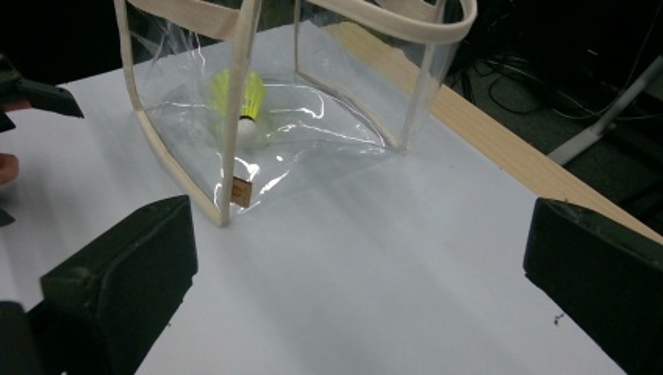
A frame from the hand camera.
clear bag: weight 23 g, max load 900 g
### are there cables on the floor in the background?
yes, a few dark ones

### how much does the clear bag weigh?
the clear bag weighs 23 g.

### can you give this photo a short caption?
clear bag on a white tabletop

### quick q: the bag at <336, 117> under 19 cm from the cam? (yes/no)
No

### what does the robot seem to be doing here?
it looks like it's putting a shuttlecock into a clear bag or taking it out.

